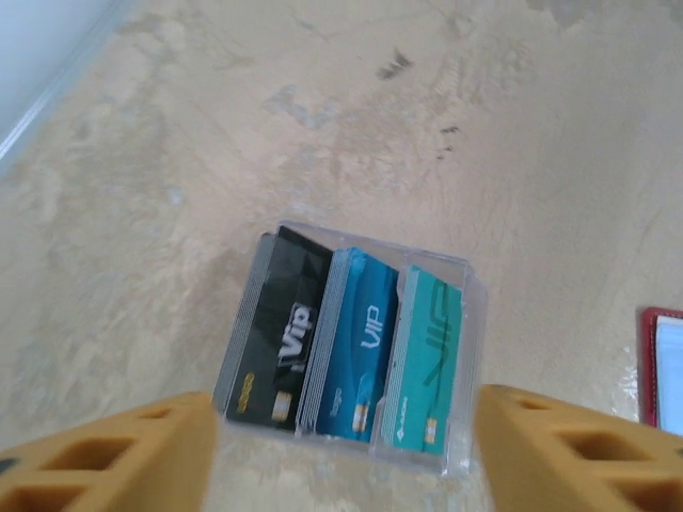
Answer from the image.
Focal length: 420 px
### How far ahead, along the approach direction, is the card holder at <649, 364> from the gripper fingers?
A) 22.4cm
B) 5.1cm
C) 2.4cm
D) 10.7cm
D

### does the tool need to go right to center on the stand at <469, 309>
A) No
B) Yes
B

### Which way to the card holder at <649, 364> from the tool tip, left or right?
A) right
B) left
A

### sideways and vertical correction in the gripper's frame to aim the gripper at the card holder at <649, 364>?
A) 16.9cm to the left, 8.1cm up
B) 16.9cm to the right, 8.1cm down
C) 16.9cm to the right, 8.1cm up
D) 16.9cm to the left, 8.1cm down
B

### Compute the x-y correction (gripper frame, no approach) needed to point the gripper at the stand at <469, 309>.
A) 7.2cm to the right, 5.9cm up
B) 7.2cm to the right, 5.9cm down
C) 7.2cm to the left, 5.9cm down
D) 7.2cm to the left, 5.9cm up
B

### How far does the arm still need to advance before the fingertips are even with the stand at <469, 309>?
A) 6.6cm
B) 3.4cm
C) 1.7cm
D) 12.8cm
D

